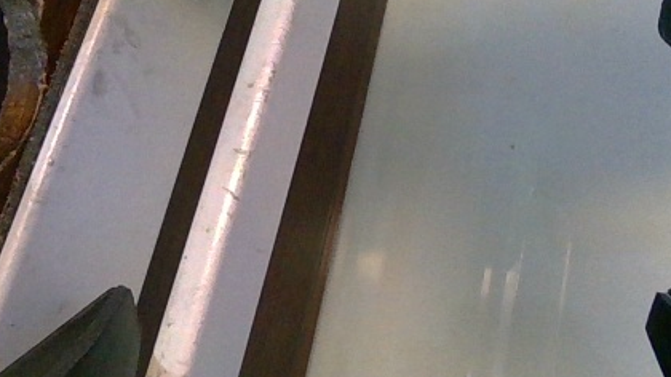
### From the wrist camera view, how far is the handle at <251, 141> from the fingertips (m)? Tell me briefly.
The straight-line distance between the gripper tips and the handle at <251, 141> is 0.03 meters.

